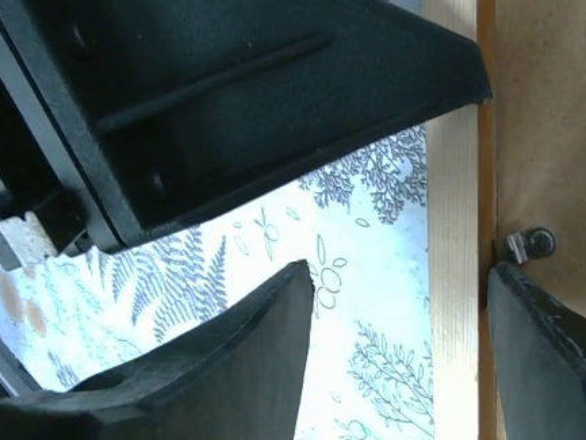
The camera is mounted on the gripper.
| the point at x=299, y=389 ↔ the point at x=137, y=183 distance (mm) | 56 |
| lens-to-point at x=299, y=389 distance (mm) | 132 |
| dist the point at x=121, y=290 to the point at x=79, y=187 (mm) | 221 |
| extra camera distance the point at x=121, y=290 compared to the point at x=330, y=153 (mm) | 203 |
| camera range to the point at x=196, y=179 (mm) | 127 |
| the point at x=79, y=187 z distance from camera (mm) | 116 |
